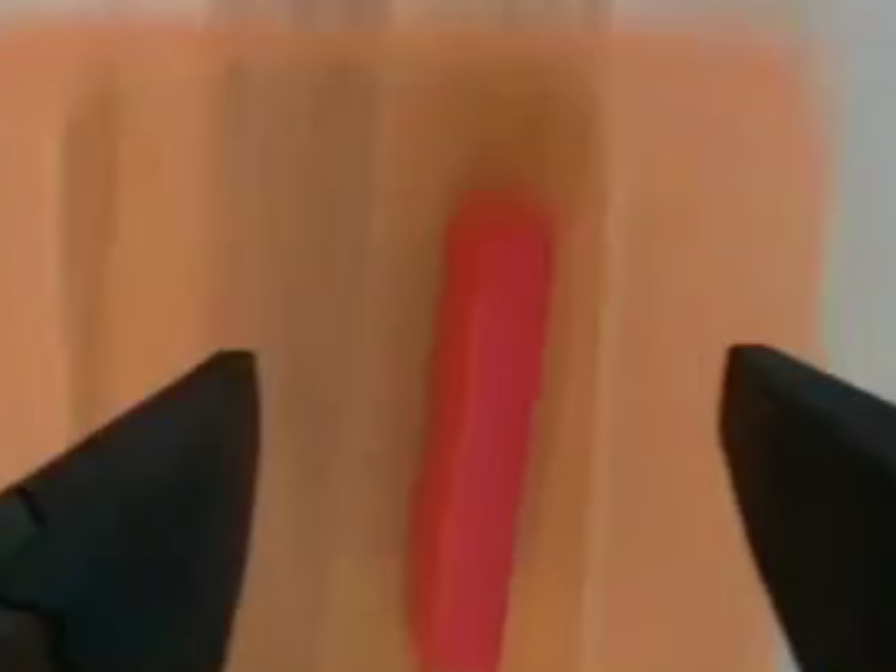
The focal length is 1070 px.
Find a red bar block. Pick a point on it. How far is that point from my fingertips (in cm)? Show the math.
Where the fingertips would meet: at (489, 400), depth ≈ 11.0 cm
Red bar block: at (477, 431), depth ≈ 20.5 cm
Ahead = object depth - fingertip depth = 20.5 - 11.0 = 9.5 cm
Right of the fingertips ≈ 0.7 cm
Down from the fingertips ≈ 2.3 cm
Straight-line distance = sqrt(ahead^2 + right^2 + down^2) = sqrt(9.5^2 + 0.7^2 + 2.3^2) = 9.8 cm
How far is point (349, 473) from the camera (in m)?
0.22
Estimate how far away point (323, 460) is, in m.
0.22
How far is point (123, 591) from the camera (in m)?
0.07
